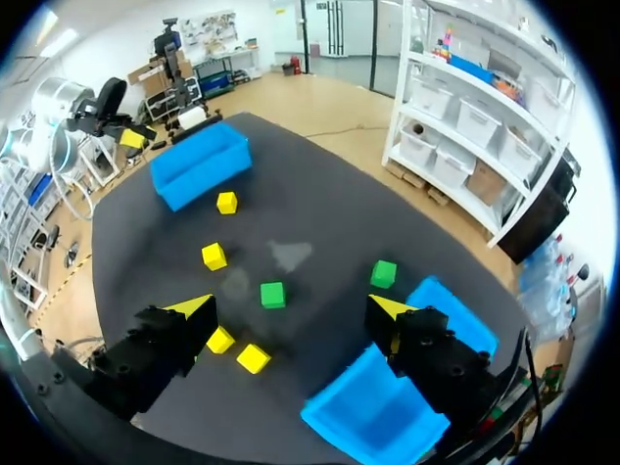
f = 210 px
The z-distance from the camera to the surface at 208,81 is 256.4 centimeters.
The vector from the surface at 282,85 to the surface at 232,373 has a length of 363.9 centimeters.
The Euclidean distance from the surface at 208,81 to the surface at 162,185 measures 361.2 centimeters.
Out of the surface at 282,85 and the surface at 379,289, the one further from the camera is the surface at 282,85.
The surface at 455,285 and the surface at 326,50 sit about 390.7 centimeters from each other.
